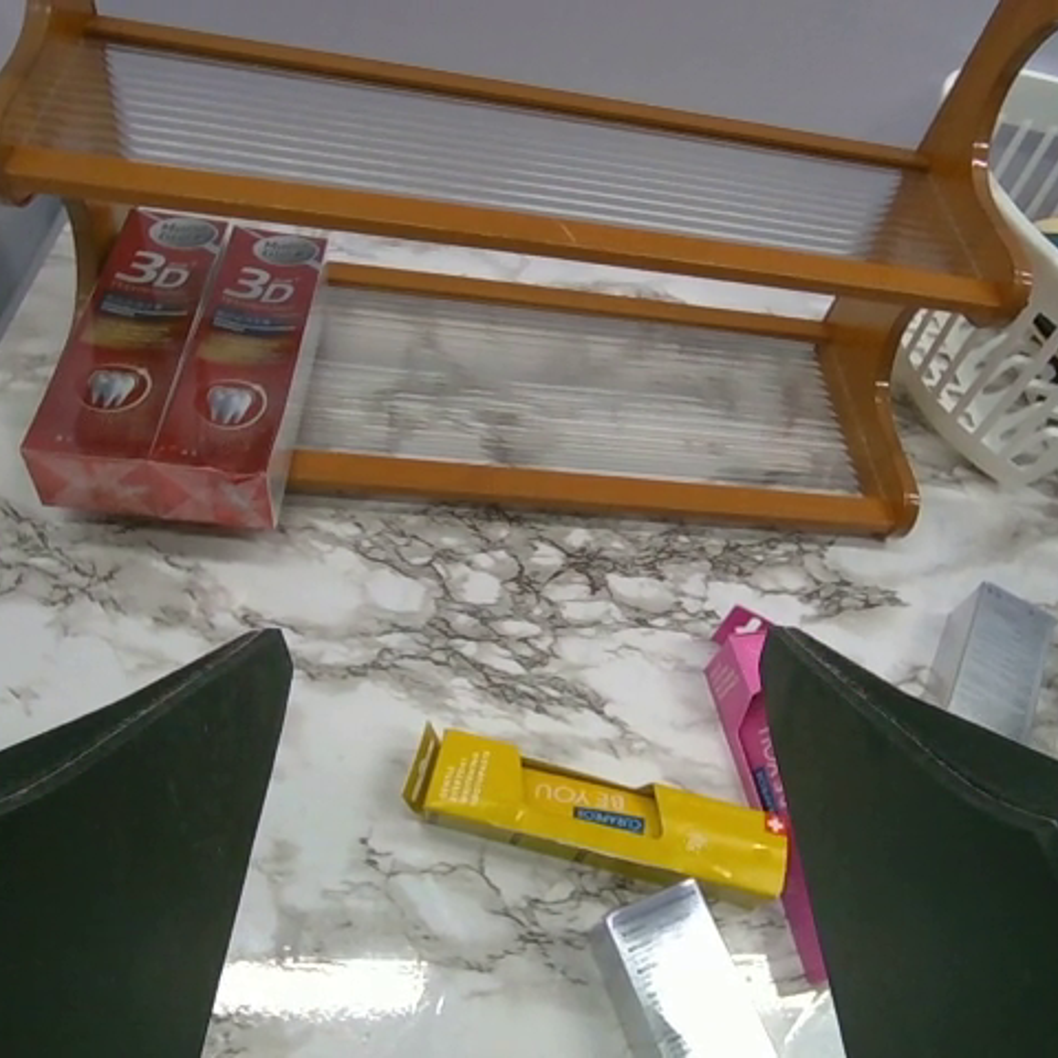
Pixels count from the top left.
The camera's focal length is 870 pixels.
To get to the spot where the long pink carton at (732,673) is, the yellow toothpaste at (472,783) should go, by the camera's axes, 12.4 centimetres right, 3.7 centimetres up and 6.5 centimetres forward.
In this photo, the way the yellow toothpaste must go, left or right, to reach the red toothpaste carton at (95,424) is left.
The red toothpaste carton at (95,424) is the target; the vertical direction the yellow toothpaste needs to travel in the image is up.
